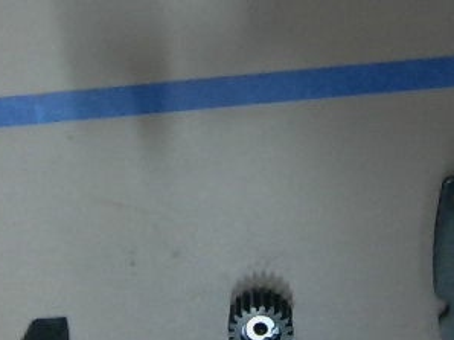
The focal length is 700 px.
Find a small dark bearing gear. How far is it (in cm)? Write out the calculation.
Location: (261, 317)
Opposite edges: (229, 325), (291, 325)
Apparent span = 291 - 229 = 62 px
True span ≈ 2.1 cm
Distance = focal length * true span / apparent span = 700 * 2.1 / 62 = 23.7 cm
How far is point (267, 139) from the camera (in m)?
0.226
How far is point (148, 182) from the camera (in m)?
0.230
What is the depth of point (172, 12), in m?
0.218
